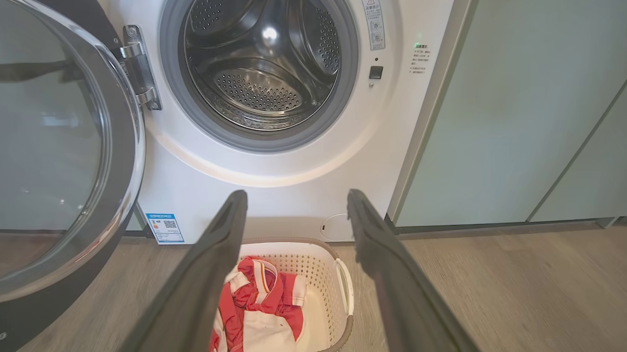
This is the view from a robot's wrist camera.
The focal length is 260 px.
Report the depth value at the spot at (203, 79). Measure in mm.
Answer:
443 mm
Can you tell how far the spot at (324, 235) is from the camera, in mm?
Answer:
708 mm
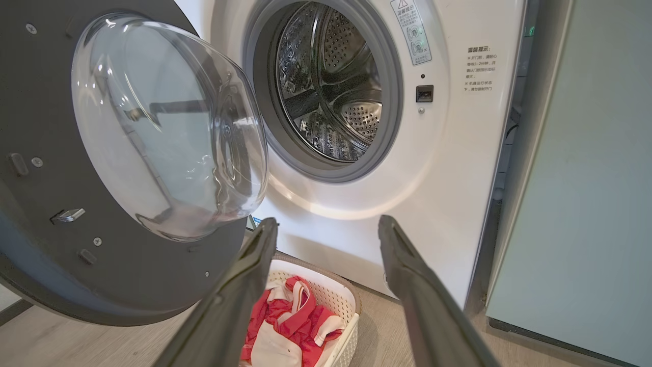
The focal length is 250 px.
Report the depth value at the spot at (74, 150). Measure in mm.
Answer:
199 mm
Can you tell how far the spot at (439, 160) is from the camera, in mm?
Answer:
355 mm
